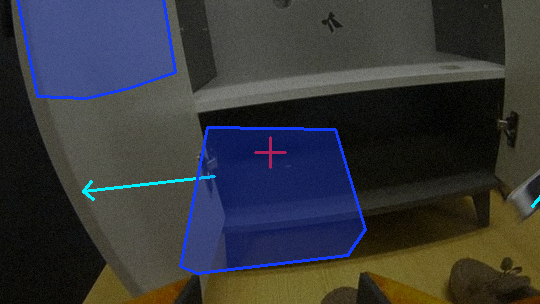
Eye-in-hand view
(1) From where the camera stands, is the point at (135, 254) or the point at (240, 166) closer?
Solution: the point at (135, 254)
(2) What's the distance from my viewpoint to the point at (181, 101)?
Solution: 35.3 cm
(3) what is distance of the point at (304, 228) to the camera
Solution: 54.2 cm
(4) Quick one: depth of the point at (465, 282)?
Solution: 30.8 cm
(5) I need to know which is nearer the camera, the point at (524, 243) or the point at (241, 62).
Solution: the point at (524, 243)
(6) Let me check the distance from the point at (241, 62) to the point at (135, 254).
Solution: 49.4 cm
